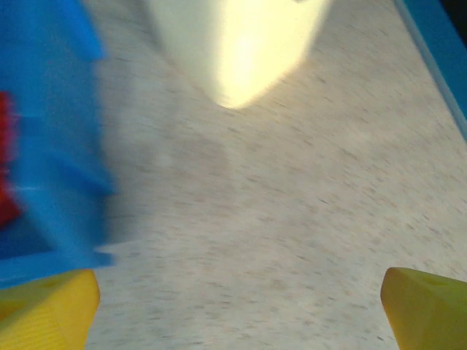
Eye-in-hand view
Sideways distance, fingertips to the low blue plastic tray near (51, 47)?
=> 4.4 inches to the left
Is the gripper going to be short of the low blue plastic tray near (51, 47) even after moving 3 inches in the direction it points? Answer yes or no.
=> yes
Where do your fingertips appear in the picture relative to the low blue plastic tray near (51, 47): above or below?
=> below
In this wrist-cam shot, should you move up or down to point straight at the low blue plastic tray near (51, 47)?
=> up
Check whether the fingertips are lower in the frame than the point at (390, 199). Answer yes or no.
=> yes
